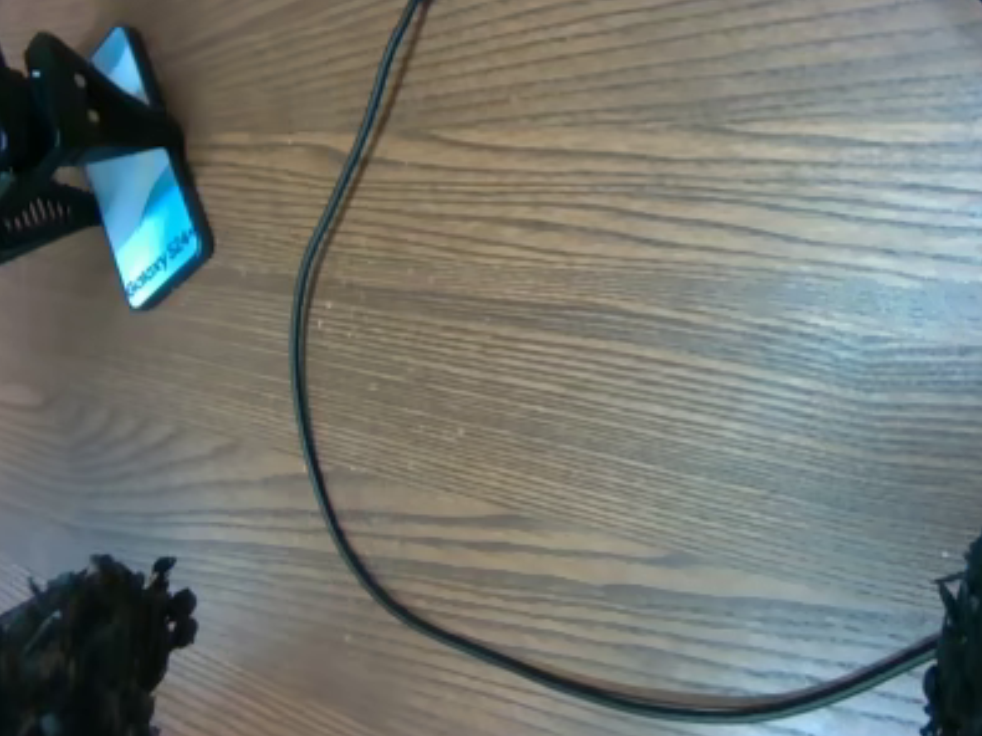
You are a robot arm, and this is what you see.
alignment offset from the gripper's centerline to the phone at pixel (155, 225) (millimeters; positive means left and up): (228, -71)
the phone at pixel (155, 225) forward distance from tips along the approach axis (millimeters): 354
